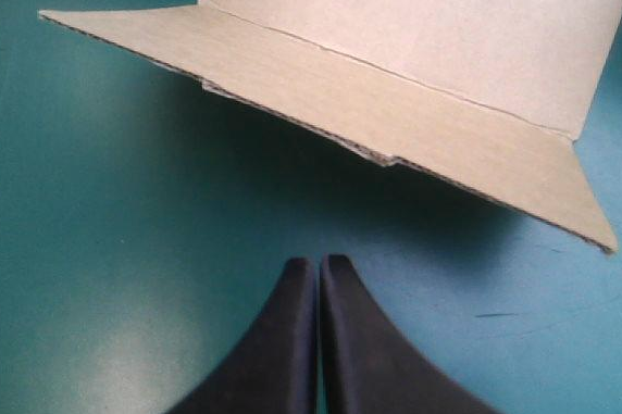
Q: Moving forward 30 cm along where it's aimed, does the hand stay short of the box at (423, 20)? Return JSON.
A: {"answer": false}
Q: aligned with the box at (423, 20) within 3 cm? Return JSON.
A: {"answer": false}
